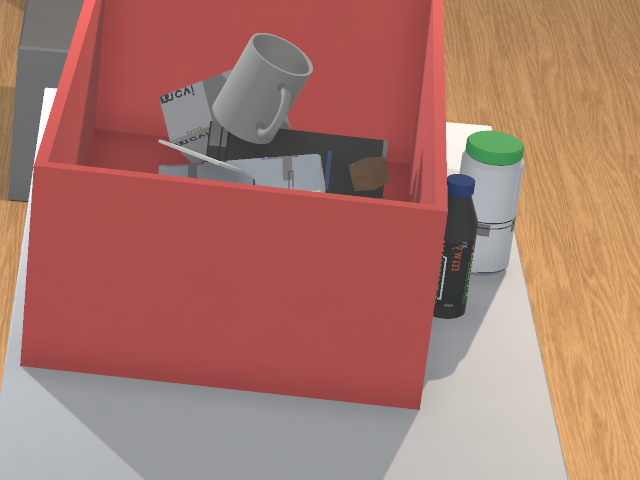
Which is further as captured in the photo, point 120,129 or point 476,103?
point 476,103

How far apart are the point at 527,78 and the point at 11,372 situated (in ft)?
10.627

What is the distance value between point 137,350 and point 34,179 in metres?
0.207

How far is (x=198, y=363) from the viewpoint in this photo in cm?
273.9

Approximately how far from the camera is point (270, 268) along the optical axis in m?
2.691

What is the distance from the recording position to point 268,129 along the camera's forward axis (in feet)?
9.819

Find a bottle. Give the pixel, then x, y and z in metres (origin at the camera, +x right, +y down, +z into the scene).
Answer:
(457, 248), at (0.144, 0.009, 2.902)

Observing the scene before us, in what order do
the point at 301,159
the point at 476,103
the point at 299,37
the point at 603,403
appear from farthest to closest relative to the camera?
the point at 476,103
the point at 603,403
the point at 299,37
the point at 301,159

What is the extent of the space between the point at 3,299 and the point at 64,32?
1.852ft

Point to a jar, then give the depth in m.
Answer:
(493,195), 2.991 m

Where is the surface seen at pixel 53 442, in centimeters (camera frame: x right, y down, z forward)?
(-25.3, 19.2, 262.1)

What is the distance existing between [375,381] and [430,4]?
2.020 ft

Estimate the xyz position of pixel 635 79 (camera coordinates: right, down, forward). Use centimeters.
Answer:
(67.5, -34.3, 591.1)

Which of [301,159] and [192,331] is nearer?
[192,331]

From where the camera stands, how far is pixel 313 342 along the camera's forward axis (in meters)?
2.725

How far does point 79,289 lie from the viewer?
270.7 cm

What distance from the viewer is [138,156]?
10.557 ft

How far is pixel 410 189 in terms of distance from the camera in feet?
10.488

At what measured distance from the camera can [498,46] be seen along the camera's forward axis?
5997mm
